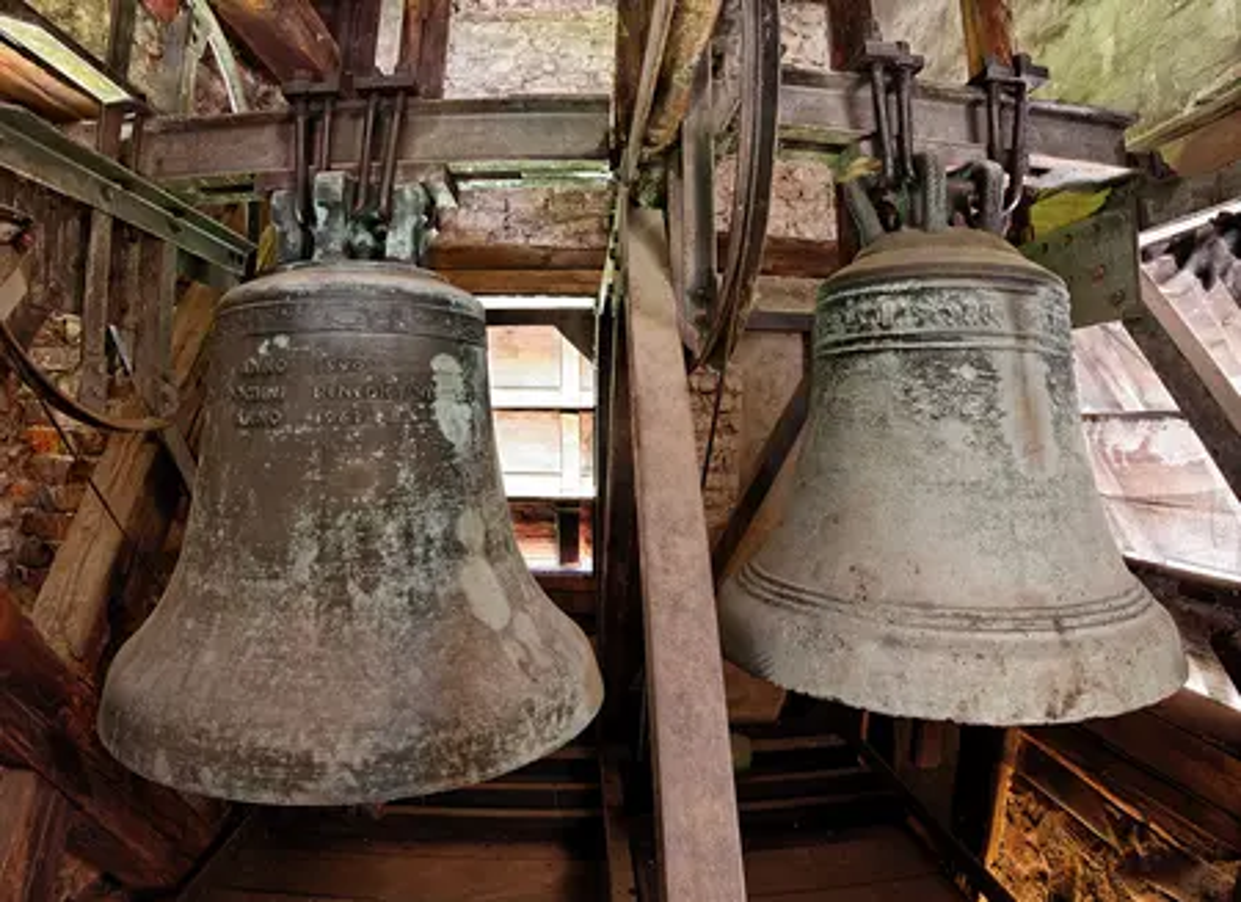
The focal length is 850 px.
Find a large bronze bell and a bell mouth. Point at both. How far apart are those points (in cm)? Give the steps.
Large bronze bell: at (348, 566), depth ~ 150.5 cm
Bell mouth: at (958, 657), depth ~ 147.9 cm
Difference in the image plane ~ 108.3 cm
Depth difference = 150.5 - 147.9 = 2.6 cm
Straight-line distance = sqrt(difference in the image plane**2 + depth difference**2) = sqrt(108.3**2 + 2.6**2) = 108.3 cm
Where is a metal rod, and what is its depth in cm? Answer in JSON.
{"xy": [390, 155], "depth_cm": 183.1}
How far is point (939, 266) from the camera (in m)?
1.649
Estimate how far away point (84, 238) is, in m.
2.112
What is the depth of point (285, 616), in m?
1.471
